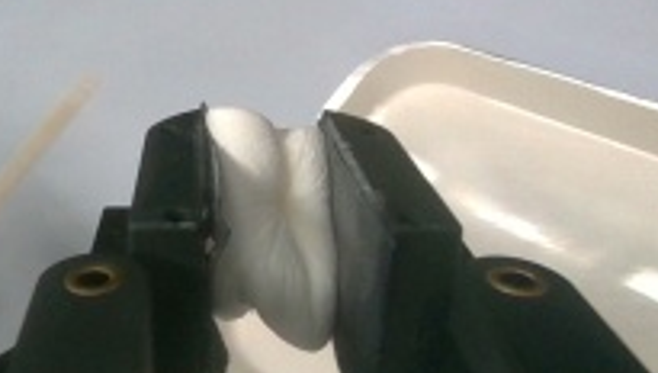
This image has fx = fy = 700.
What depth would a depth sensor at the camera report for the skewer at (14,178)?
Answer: 0.351m
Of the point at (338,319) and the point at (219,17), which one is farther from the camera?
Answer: the point at (219,17)
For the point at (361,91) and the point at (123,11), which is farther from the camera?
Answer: the point at (123,11)
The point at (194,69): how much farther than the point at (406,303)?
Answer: 0.267m
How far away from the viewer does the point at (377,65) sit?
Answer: 0.289m
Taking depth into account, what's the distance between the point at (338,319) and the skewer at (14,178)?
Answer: 0.306m
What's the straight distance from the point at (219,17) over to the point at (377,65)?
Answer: 0.111m
